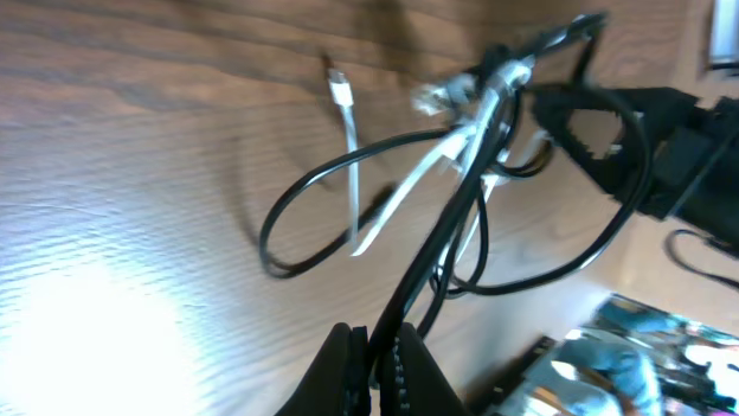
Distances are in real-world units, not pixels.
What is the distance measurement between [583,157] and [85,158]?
26.5cm

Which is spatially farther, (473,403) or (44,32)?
(473,403)

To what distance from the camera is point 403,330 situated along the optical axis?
8.7cm

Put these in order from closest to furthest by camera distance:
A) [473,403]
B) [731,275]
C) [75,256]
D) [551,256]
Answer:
[75,256]
[473,403]
[551,256]
[731,275]

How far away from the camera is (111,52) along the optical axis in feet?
0.518

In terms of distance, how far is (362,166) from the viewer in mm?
263

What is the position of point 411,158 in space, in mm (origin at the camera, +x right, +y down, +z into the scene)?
(32, -38, 292)

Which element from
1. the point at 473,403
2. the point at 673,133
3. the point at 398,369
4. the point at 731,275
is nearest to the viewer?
the point at 398,369

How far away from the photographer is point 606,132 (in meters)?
0.232

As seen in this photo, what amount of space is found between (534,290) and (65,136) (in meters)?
0.528

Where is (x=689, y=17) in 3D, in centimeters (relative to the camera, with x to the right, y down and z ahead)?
(55.2, -32.8, 64.9)

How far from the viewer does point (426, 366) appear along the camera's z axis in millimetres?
70

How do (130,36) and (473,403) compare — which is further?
(473,403)

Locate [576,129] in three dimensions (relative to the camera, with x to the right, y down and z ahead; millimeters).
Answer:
(134, -51, 246)

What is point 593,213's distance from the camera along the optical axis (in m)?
0.601

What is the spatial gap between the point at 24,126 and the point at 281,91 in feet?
0.359

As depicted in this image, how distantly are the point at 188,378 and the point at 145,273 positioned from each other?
0.239 ft

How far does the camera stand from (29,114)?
14.7 cm

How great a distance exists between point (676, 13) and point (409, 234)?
0.644 meters

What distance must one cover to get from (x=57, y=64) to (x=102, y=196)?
54 mm

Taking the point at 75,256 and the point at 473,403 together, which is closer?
the point at 75,256

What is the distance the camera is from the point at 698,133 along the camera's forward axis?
19.1cm

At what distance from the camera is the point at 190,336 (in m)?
0.214
